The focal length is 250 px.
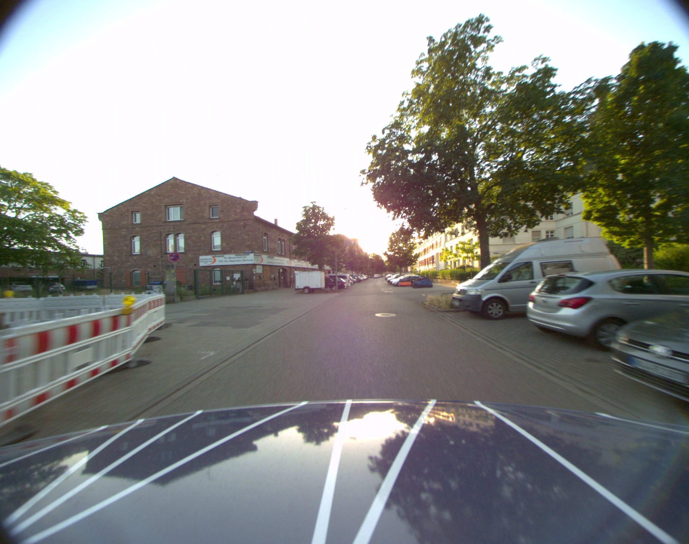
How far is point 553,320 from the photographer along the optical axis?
505 centimetres

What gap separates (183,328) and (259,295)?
14249mm

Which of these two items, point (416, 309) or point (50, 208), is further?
point (50, 208)

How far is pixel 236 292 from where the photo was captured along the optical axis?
2367 centimetres

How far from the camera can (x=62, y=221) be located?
3030 cm

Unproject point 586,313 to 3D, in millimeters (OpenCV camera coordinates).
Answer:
(4471, 768, 4511)

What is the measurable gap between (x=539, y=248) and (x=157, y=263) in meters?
32.4

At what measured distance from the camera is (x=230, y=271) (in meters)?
25.5

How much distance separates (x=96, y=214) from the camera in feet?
91.6

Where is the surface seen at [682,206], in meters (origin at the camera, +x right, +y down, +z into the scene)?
(12.65, -2.44, 9.12)

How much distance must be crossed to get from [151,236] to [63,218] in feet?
66.4

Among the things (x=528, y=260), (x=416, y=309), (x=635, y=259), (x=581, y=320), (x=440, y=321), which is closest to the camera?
(x=581, y=320)

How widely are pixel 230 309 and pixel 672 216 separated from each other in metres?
20.0

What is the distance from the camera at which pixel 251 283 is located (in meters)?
25.0

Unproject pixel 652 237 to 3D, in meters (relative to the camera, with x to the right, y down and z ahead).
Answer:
(13.67, -1.50, 10.82)

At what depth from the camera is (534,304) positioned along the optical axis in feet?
18.8

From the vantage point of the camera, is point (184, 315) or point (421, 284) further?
point (421, 284)

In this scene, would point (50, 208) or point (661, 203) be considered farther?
point (50, 208)

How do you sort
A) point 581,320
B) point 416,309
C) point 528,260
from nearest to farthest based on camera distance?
point 581,320 → point 528,260 → point 416,309

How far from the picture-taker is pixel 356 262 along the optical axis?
206 feet

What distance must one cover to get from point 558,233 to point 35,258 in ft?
239

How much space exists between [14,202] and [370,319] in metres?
41.0

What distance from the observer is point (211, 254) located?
25.8 metres
